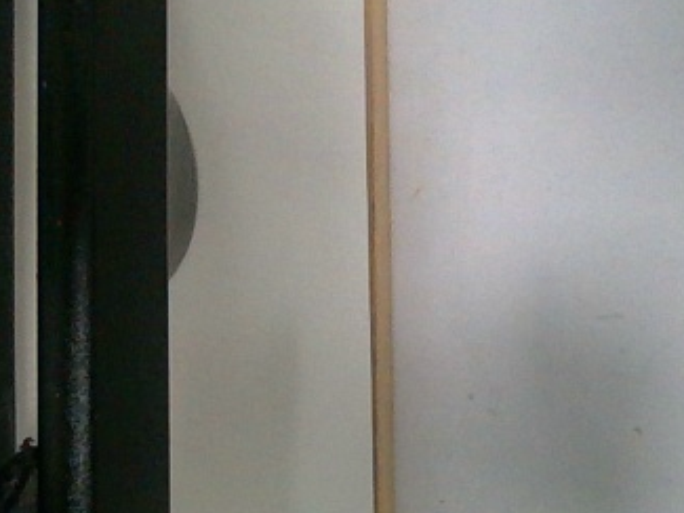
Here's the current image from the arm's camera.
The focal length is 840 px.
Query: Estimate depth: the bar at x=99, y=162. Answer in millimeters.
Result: I'd say 86 mm.
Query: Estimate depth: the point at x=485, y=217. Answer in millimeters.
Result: I'd say 226 mm.
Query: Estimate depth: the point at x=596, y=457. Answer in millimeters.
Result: I'd say 213 mm.
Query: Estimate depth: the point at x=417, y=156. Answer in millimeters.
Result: I'd say 234 mm.
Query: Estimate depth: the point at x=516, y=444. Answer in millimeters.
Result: I'd say 222 mm.
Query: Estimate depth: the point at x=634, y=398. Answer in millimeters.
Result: I'd say 209 mm.
